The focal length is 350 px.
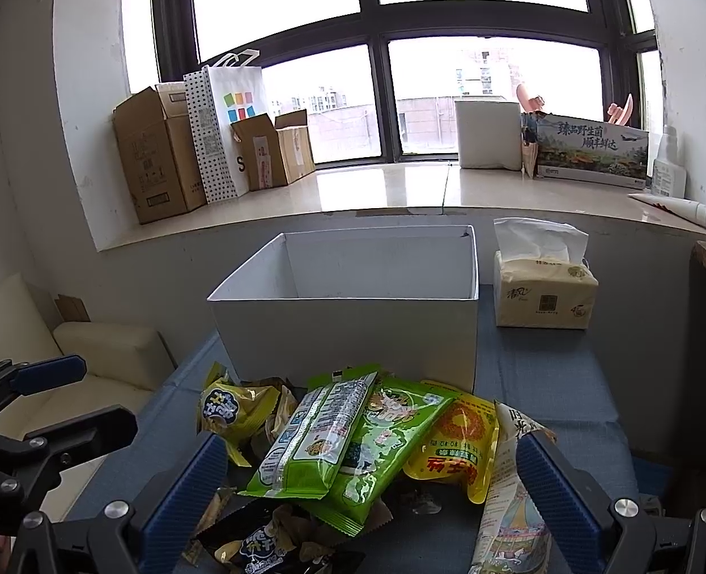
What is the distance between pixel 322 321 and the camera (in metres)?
0.34

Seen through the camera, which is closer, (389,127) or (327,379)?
(327,379)

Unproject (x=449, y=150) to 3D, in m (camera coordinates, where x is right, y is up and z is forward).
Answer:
(0.294, 0.440, 1.014)

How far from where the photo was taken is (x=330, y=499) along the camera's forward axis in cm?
19.6

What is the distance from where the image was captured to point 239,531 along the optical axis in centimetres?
21.9

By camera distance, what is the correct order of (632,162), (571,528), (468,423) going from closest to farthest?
(571,528), (468,423), (632,162)

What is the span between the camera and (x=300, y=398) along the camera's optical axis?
1.238 ft

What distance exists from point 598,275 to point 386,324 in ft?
1.37

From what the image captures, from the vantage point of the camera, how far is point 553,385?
328 mm

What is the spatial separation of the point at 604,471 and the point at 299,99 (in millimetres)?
1220

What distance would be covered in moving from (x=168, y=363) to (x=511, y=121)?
1131 mm

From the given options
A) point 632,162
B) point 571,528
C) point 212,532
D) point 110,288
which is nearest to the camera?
point 571,528

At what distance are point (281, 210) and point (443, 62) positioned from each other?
2.336ft

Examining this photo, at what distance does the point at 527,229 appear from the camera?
0.42 meters

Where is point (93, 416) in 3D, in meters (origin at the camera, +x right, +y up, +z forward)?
(-0.108, -0.048, 0.107)

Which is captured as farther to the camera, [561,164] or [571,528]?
[561,164]

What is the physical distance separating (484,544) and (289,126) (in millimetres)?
1163

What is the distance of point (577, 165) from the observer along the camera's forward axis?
2.179 ft

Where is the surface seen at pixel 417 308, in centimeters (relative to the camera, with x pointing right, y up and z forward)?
(5.7, -1.8, 30.3)

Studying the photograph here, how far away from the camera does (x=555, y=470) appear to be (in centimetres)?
7.4

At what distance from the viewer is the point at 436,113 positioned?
3.173 ft

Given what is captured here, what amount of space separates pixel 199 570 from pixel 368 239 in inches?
17.97

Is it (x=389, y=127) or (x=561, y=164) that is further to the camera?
(x=389, y=127)
